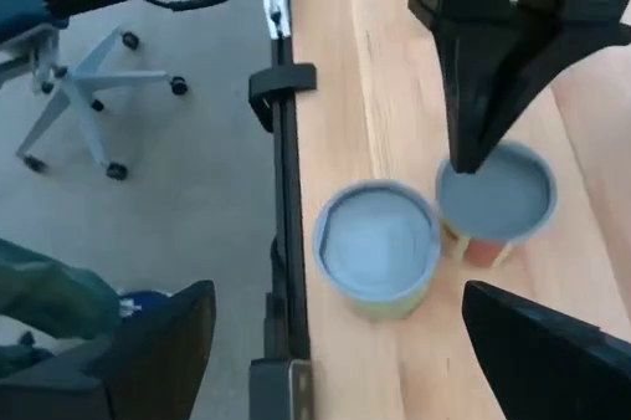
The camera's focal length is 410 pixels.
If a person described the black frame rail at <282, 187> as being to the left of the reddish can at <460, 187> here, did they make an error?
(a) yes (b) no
b
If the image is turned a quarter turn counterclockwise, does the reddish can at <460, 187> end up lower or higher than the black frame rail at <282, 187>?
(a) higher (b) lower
a
